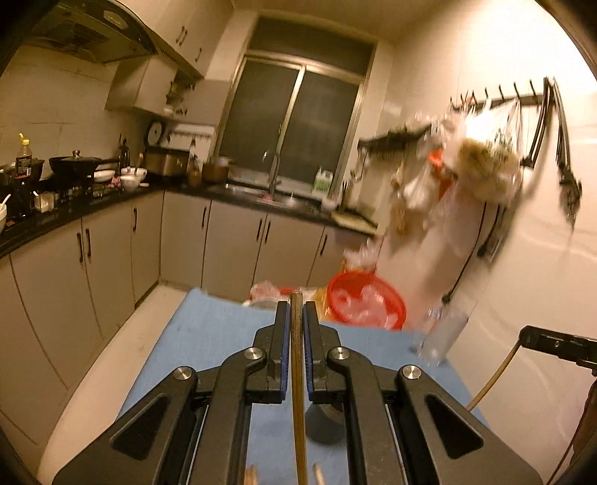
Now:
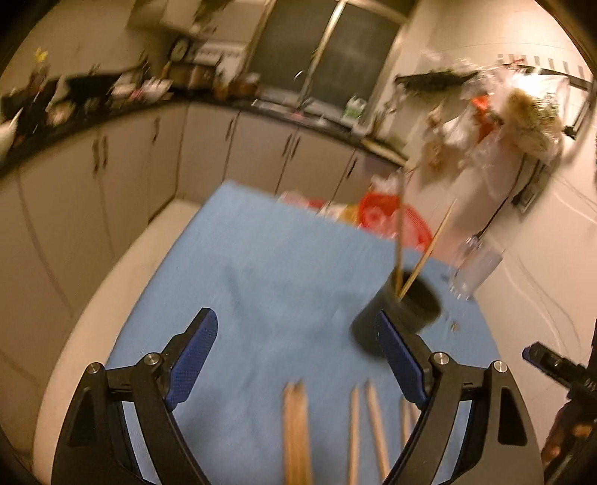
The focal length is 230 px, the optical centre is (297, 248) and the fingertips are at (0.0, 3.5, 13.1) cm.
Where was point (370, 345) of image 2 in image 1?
[315, 436]
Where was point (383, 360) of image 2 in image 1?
[329, 446]
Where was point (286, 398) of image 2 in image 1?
[244, 477]
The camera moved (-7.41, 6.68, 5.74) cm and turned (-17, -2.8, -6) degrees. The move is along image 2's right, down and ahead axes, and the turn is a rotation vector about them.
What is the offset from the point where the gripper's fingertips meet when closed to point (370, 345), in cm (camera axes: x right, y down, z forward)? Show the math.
Match in image 1: (315, 436)
Lens distortion: too large to triangulate
Estimated depth ≈ 25.7 cm
Right of the camera ≈ 9.1 cm
Down from the camera ≈ 12.0 cm
Offset = (right, down, depth) - fingertips = (9.1, 12.0, 25.7) - (0.0, 3.5, 13.1) = (9.1, 8.5, 12.6) cm
Between the fingers? no
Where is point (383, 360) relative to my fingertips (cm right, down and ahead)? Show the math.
Match in image 1: (329, 446)
Lens distortion: too large to triangulate
Estimated depth ≈ 26.5 cm
Right of the camera ≈ 11.4 cm
Down from the camera ≈ 14.9 cm
Offset = (right, down, depth) - fingertips = (11.4, 14.9, 26.5) - (0.0, 3.5, 13.1) = (11.4, 11.4, 13.4) cm
Between the fingers? no
